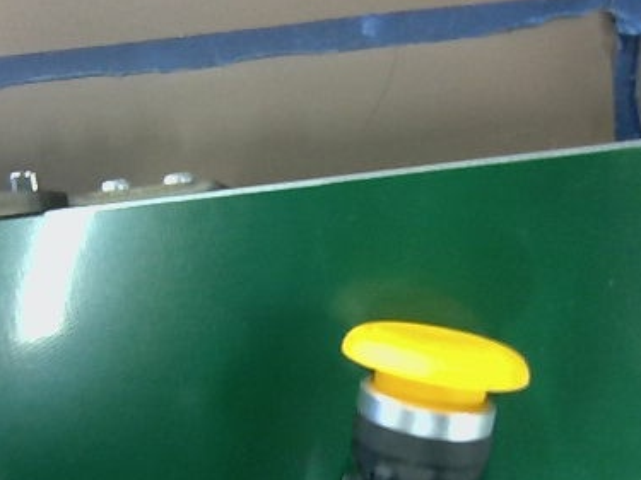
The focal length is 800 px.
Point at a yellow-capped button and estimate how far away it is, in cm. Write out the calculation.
Position in the image: (431, 366)
Endpoints: (344, 352), (526, 382)
Apparent size = sqrt((526 - 344)**2 + (382 - 352)**2) = 184 px
True size ~ 4.2 cm
Depth = focal length * true size / apparent size = 800 * 4.2 / 184 = 18.3 cm
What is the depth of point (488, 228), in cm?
19.2
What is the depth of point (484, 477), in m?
0.204
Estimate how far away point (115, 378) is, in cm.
19.6
